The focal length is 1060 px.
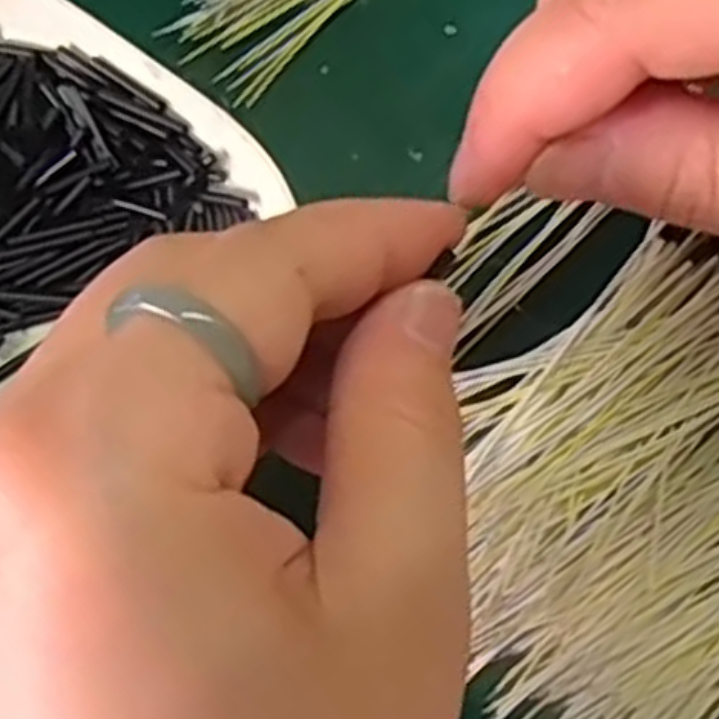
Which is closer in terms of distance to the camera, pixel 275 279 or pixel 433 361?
pixel 275 279

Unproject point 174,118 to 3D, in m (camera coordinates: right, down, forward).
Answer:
(-0.040, -0.051, 0.224)

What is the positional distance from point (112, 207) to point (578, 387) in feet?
0.340

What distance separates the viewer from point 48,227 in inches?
8.80

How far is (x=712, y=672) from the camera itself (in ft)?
0.638

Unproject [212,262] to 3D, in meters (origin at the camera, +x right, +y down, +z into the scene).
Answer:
(-0.018, -0.012, 0.127)

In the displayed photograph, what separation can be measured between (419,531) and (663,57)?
2.62 inches

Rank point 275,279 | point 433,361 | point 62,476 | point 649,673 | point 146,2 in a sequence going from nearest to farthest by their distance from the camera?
point 62,476, point 275,279, point 433,361, point 649,673, point 146,2

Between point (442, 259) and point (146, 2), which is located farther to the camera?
point (146, 2)

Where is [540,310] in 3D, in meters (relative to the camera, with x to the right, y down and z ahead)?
(0.038, -0.010, 0.222)

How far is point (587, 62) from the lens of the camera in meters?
0.134

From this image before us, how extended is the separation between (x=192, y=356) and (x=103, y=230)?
0.115m

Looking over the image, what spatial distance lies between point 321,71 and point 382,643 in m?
0.155

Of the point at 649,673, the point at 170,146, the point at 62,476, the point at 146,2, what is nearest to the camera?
the point at 62,476

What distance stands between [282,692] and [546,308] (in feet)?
0.422

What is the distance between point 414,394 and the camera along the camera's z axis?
0.143 metres

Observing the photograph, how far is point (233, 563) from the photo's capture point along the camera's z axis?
11.3 centimetres

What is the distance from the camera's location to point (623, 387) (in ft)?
0.660

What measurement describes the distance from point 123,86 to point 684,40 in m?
0.133

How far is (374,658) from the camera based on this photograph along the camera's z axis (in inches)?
4.75

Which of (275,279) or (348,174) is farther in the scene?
(348,174)

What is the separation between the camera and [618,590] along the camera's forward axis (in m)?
0.196

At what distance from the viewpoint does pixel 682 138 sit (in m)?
0.144
